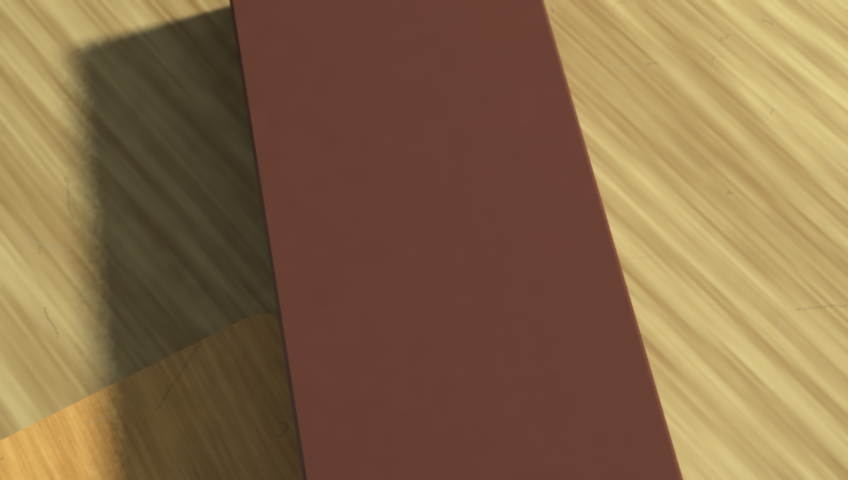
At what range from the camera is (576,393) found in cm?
29.1

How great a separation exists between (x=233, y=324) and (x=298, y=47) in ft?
0.210

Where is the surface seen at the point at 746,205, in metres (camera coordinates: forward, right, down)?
(0.349, 0.076, -0.008)

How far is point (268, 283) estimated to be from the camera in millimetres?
340

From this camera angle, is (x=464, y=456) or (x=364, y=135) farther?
(x=364, y=135)

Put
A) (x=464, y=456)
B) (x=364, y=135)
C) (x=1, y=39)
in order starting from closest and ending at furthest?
(x=464, y=456) < (x=364, y=135) < (x=1, y=39)

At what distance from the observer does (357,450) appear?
28.5 centimetres

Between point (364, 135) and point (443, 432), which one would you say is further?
point (364, 135)

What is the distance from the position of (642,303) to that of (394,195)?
0.065 m

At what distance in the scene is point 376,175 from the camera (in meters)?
0.317

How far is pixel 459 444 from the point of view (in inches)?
11.24

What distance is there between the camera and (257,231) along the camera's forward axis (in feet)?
1.137

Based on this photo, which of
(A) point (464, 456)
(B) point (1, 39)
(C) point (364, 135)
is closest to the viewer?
(A) point (464, 456)

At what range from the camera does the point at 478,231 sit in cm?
30.9

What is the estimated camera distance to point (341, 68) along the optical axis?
33.1cm

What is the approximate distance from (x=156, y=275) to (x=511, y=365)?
3.67 inches

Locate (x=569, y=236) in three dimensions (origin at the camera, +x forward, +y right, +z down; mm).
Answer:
(309, 30, -1)

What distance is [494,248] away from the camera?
12.10 inches

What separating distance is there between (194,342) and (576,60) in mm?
119

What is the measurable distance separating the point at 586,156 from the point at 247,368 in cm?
8.8

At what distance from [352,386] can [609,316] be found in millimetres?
54

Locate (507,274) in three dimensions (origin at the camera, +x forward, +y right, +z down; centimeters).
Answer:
(30.4, 1.7, 0.7)
